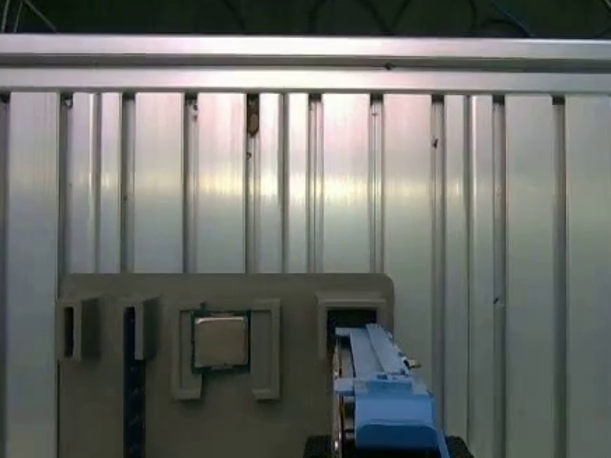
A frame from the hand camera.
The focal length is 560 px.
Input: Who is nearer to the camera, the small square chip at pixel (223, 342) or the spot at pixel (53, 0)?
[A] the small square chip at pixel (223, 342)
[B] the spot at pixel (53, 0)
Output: A
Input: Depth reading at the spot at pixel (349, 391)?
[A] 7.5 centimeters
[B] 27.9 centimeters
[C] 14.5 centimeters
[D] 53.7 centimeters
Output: C
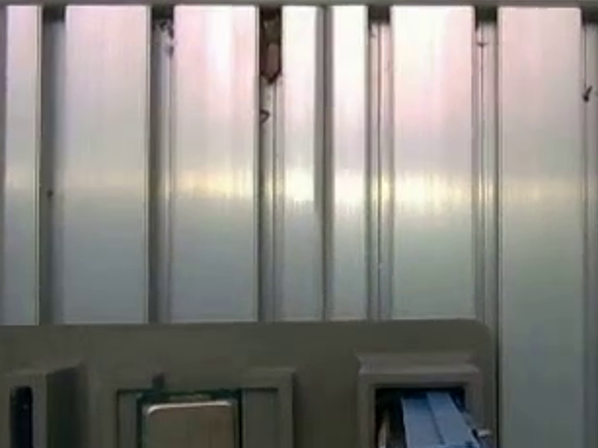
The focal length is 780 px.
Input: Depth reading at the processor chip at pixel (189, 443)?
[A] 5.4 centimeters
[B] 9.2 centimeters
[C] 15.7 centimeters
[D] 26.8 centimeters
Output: D
